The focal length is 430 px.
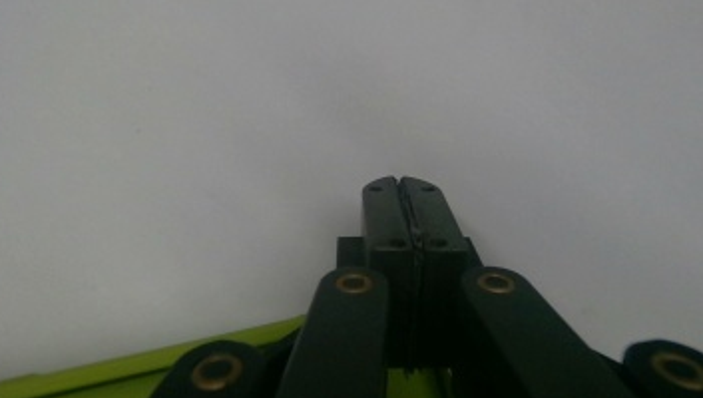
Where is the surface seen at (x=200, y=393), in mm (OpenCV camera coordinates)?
(-17, 22, 49)

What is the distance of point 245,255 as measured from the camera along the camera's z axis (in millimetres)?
112

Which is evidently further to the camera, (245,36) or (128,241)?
(245,36)

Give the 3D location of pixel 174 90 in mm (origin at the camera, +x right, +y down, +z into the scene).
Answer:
(-52, -32, 128)

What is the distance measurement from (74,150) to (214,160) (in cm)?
3.8

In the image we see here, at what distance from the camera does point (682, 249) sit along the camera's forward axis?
117 mm

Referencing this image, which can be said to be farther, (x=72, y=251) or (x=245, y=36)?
(x=245, y=36)

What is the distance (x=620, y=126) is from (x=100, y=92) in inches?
6.17

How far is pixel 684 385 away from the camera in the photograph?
0.049 metres

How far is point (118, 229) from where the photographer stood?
112 millimetres

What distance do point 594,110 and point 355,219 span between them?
0.083 metres

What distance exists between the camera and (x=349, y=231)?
11.5cm

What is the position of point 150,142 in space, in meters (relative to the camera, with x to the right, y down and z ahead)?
(-0.056, -0.016, 0.122)

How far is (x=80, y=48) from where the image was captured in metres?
0.131

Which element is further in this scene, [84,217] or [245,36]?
[245,36]

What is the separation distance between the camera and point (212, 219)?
115 millimetres

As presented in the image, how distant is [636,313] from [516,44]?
0.088 meters

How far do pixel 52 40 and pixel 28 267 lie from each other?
7.1cm

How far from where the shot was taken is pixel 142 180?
117 millimetres

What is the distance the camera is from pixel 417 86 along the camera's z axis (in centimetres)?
13.3
